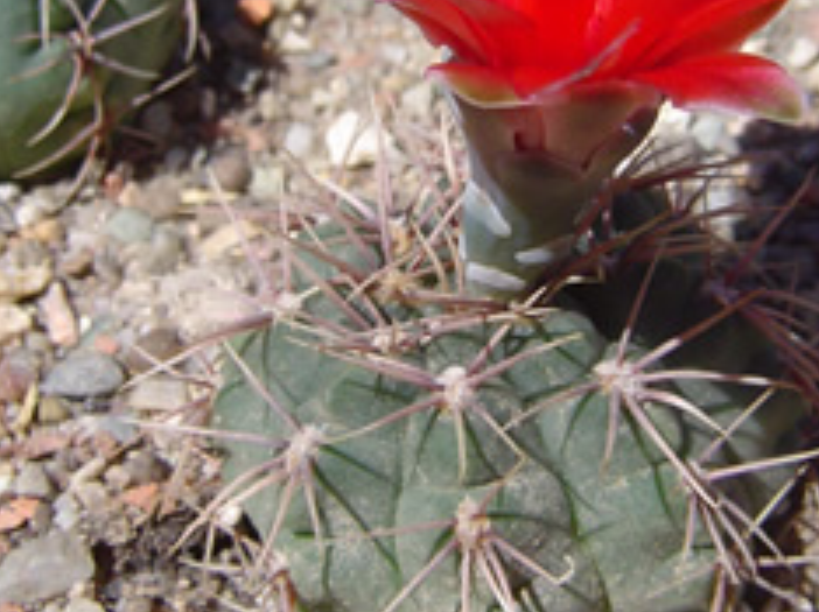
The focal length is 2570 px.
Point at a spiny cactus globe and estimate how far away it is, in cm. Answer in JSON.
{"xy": [516, 449], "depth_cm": 19.8}
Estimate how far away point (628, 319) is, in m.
0.205
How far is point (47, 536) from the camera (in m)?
0.230
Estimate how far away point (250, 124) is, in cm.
27.5
